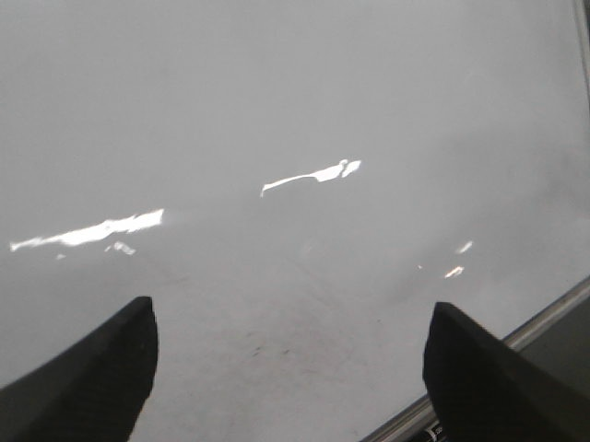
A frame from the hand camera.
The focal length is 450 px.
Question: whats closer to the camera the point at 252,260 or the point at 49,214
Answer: the point at 49,214

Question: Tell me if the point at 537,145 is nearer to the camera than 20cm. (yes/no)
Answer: no

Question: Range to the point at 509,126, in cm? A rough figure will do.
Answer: 39cm

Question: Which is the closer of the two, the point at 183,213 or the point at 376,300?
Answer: the point at 183,213

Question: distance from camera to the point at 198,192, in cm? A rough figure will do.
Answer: 23cm

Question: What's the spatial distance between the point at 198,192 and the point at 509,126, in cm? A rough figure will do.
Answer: 28cm

